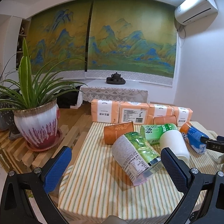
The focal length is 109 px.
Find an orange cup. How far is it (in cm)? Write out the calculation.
Position in the image: (117, 132)
Opposite edges: (103, 136), (133, 130)
Apparent span = sqrt((133 - 103)^2 + (136 - 130)^2) = 31 px
Real span ≈ 8.6 cm
Distance from the camera = focal length * real span / apparent span = 109 * 8.6 / 31 = 30.2 cm
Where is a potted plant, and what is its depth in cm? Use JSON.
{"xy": [36, 125], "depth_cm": 22.9}
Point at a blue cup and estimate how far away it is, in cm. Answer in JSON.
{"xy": [193, 137], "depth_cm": 29.5}
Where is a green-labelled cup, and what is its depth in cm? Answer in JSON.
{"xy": [135, 157], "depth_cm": 18.9}
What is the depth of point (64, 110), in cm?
130.5
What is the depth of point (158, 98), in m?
1.823
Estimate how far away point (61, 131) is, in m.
0.377
